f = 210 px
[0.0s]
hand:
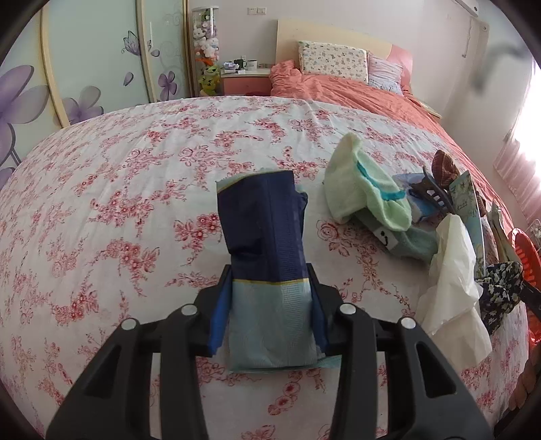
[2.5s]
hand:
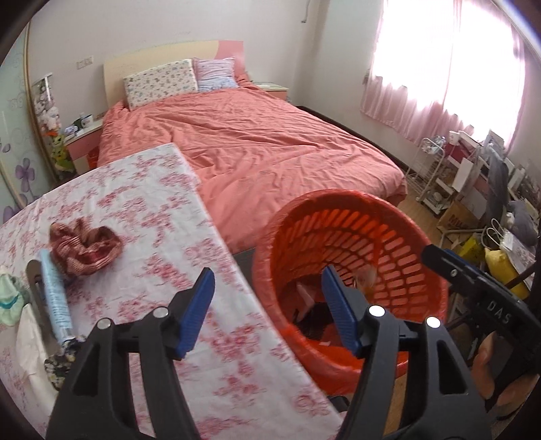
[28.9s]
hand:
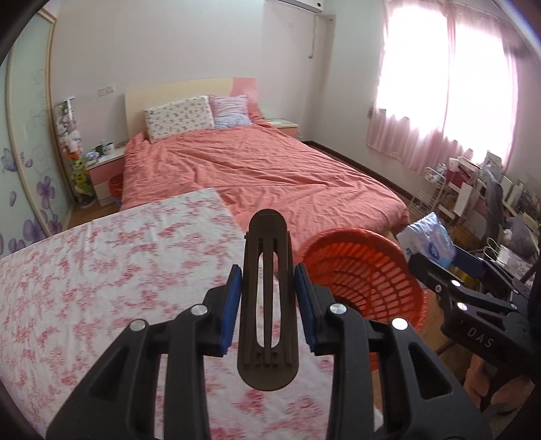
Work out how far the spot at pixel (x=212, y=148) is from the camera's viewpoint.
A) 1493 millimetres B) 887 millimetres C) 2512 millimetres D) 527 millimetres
A)
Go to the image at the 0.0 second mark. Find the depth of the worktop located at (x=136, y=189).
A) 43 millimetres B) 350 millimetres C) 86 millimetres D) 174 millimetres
D)
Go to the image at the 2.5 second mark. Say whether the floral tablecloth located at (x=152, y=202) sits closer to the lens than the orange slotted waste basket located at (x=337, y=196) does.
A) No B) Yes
B)
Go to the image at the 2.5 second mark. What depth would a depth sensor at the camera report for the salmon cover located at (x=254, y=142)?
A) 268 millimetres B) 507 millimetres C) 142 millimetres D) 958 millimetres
D)
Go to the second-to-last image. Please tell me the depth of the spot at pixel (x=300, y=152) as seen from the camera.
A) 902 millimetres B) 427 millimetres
A)
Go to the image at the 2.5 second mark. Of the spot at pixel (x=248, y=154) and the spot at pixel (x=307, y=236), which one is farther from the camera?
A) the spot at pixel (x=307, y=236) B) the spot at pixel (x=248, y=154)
B)
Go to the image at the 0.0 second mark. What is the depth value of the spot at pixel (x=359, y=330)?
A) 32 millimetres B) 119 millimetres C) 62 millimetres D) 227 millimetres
C)
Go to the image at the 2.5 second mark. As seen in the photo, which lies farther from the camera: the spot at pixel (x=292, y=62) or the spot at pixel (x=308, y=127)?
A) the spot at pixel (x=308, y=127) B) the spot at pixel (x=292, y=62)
B)
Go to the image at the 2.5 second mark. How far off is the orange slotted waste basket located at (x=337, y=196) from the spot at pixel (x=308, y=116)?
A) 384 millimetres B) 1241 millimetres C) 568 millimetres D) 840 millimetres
B)
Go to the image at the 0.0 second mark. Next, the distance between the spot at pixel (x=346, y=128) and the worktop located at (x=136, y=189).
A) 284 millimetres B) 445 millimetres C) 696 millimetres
A)
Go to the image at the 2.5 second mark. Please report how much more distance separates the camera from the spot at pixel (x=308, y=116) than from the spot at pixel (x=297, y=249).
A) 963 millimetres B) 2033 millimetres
A)
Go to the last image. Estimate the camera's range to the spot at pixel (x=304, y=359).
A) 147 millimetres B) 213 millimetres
B)
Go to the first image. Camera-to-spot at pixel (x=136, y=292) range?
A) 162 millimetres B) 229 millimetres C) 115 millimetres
C)
